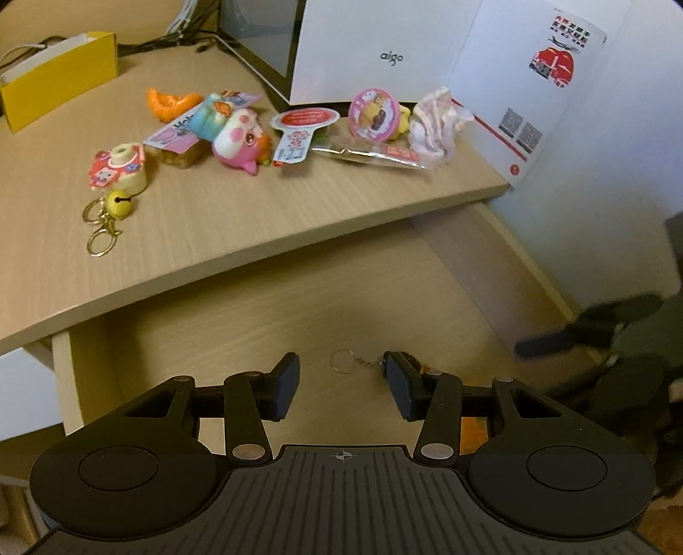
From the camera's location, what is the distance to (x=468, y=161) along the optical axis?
338 millimetres

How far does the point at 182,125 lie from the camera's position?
227 mm

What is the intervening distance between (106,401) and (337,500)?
0.264 metres

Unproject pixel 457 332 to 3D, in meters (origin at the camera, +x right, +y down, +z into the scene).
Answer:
(0.129, 0.061, 0.356)

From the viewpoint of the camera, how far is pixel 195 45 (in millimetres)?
470

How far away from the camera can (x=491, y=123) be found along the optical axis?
312mm

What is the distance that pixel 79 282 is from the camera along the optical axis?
16.5cm

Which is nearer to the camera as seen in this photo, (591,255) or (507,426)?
(507,426)

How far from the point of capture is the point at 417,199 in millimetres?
276

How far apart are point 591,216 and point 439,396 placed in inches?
11.35

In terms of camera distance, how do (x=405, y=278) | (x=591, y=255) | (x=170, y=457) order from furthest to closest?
(x=405, y=278)
(x=591, y=255)
(x=170, y=457)

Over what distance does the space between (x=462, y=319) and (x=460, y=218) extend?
120mm

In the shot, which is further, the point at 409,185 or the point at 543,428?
the point at 409,185

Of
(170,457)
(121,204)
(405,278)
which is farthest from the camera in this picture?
(405,278)

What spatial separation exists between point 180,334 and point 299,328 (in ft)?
0.406

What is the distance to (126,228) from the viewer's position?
194 mm

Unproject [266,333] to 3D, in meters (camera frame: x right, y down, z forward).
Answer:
(-0.082, 0.053, 0.312)

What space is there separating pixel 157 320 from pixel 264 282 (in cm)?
12.6

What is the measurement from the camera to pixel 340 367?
308 mm

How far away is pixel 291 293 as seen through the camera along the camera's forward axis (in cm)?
34.4

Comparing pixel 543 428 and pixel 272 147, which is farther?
pixel 272 147

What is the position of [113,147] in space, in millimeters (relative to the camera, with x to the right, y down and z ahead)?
(-249, -141, 249)

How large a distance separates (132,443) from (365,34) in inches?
13.74
